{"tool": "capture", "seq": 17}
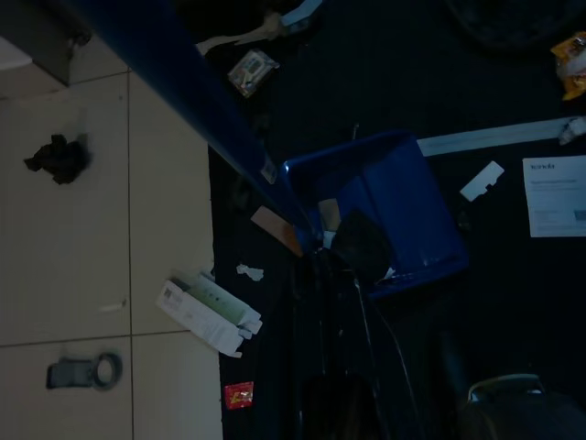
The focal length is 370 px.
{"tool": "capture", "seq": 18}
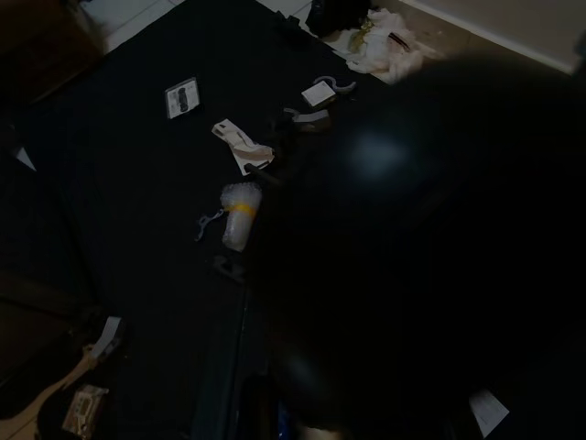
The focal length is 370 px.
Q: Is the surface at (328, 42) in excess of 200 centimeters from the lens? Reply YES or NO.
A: NO.
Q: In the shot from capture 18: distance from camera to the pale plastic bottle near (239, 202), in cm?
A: 81.8 centimeters.
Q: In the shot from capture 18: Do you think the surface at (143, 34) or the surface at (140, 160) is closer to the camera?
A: The surface at (140, 160).
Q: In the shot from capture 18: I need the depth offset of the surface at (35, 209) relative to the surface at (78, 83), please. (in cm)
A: -38.6 centimeters.
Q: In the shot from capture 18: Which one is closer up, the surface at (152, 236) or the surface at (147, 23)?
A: The surface at (152, 236).
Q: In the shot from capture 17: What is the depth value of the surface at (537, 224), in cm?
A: 60.1 centimeters.
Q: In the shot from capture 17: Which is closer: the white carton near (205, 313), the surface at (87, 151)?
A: The white carton near (205, 313).
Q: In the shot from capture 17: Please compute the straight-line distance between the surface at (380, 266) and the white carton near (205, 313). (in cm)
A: 33.1 centimeters.
